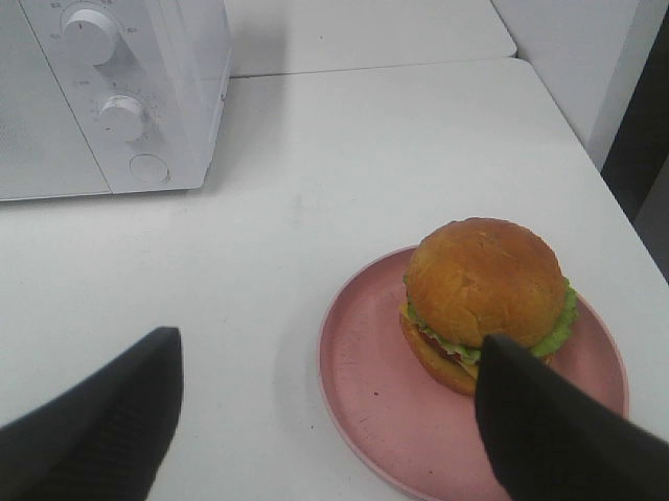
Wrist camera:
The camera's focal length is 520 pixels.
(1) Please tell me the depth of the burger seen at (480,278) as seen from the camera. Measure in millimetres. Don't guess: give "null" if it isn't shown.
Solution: 323 mm
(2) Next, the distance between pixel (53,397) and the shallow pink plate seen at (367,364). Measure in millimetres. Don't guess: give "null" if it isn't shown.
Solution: 238 mm
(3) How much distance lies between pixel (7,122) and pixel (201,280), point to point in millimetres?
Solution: 214 mm
